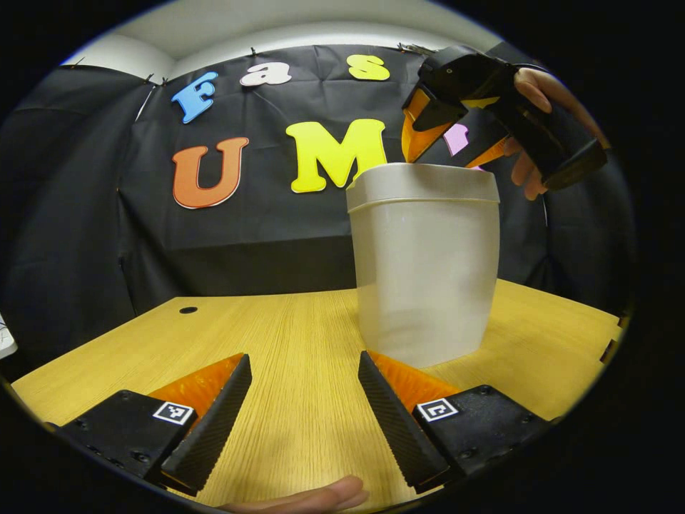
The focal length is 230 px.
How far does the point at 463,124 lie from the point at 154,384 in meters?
1.196

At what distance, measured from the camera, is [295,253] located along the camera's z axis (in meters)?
0.660

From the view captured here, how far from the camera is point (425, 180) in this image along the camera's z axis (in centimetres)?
21.6

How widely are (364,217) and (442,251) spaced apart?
0.101 meters

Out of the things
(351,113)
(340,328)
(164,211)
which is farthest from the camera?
(351,113)

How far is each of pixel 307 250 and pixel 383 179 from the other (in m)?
0.470

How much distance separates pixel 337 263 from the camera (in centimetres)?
67.8

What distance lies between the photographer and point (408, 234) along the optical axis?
22.8 cm

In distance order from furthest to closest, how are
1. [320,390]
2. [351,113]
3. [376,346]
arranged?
[351,113] → [376,346] → [320,390]

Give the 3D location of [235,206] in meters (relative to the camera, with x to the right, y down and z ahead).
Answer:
(-0.330, -0.183, 0.640)

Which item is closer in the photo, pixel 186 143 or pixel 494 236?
pixel 494 236

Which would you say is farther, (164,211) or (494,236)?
(164,211)

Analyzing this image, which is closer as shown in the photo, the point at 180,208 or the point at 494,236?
the point at 494,236

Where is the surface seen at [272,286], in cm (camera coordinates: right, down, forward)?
(-21.5, 10.4, 67.3)

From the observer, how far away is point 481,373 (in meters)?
0.219

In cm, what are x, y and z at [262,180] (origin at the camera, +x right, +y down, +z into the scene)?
(-24.6, -28.0, 65.3)

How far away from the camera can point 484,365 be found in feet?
0.776

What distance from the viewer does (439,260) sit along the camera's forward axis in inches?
9.20

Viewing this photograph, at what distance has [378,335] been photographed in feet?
0.879

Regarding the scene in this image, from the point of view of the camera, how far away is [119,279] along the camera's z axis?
1.705 ft

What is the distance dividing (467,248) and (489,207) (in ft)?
0.223

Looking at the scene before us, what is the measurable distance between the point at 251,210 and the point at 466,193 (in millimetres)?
601

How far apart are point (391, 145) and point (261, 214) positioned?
1.679 ft
